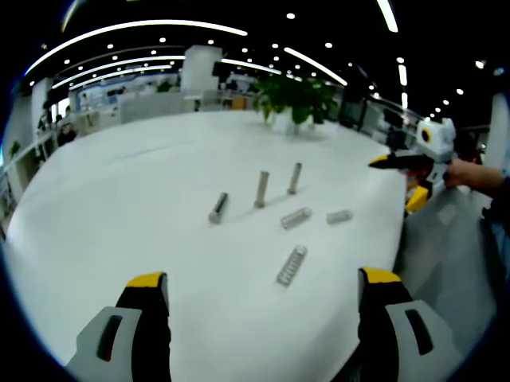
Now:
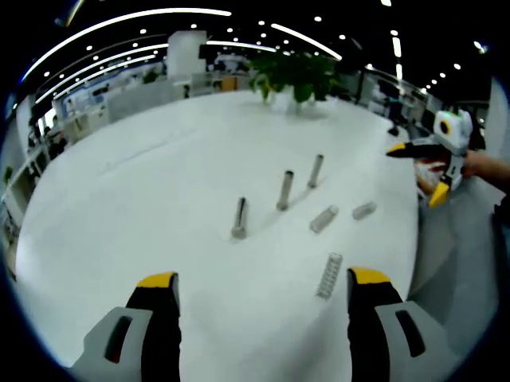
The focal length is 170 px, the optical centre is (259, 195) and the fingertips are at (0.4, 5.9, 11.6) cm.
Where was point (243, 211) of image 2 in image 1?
[223, 205]
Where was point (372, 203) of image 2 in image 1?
[349, 210]
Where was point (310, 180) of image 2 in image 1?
[290, 186]
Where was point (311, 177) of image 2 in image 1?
[291, 184]
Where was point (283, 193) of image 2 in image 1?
[259, 192]
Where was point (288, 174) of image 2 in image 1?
[263, 174]
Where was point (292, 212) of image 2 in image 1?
[268, 211]
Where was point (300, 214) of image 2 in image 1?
[274, 212]
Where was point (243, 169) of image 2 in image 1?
[233, 174]
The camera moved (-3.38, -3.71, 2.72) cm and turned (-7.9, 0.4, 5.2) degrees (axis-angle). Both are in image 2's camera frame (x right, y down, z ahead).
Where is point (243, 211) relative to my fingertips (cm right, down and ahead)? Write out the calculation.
In image 1: (223, 205)
Lens distortion: small
Without the rotation = (223, 205) rotated by (7.9, -0.4, -5.2) degrees = (222, 185)
Disparity in y = 185 - 211 = -26 px
Pixels from centre = 185 - 195 = -10 px
Depth = (focal length × move down - pixels from centre × move ahead) / disparity = (170 × (-3.71) - (-10) × 2.72) / (-26) = (-630.7 - (-27.2)) / (-26) = -603.5 / (-26) = 23.2 cm
Right of the camera = (x - centre x) × depth / focal length = (243 - 259) × 23.2 / 170 = -2.2 cm
Down from the camera = (y - centre y) × depth / focal length = (211 - 195) × 23.2 / 170 = 2.2 cm
From the fingertips = (right, down, depth) - fingertips = (-2.2, 2.2, 23.2) - (0.4, 5.9, 11.6) = (-2.6, -3.7, 11.6) cm
If I closed now, would that point be between the fingertips? no
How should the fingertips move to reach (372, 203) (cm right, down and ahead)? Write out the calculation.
In image 1: (349, 210)
Lens distortion: too large to triangulate
Depth by eye ≈ 23.9 cm
Right of the camera ≈ 18.8 cm
Down from the camera ≈ 1.4 cm
From the fingertips = (right, down, depth) - fingertips = (18.8, 1.4, 23.9) - (0.4, 5.9, 11.6) = (18.4, -4.5, 12.3) cm
If I closed now, would that point be between the fingertips? no
